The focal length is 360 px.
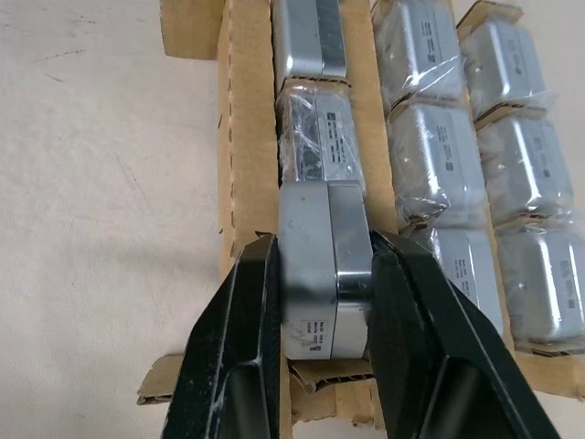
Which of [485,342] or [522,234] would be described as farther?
[522,234]

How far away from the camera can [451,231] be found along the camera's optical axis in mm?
129

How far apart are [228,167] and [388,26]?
0.301 feet

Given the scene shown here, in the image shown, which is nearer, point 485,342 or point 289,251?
point 485,342

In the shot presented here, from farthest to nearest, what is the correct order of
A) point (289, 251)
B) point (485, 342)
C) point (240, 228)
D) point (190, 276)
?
point (190, 276)
point (240, 228)
point (289, 251)
point (485, 342)

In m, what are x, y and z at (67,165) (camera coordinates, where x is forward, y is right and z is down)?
(0.157, -0.097, -0.022)

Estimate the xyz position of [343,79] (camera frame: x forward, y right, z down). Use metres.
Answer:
(0.137, 0.021, -0.052)

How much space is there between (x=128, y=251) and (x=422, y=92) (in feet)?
0.450

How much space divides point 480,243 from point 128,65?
6.90 inches

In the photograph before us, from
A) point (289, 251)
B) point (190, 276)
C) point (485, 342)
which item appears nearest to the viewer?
point (485, 342)

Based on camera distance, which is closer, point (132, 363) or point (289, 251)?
point (289, 251)

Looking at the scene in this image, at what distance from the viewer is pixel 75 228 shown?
15.1 cm

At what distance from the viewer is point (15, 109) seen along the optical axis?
0.158m

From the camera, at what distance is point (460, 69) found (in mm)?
143

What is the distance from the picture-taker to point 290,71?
13.5cm

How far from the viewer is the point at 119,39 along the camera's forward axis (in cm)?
17.8

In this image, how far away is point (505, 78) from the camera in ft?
0.499

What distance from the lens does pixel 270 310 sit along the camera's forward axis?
0.071 m

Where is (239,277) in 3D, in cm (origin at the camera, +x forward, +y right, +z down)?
(7.3, -1.0, 1.2)

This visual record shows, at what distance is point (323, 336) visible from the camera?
91mm

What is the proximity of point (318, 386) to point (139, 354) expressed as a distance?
0.271 feet

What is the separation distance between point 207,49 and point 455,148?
121mm

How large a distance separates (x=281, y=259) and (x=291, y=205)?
1.5 cm
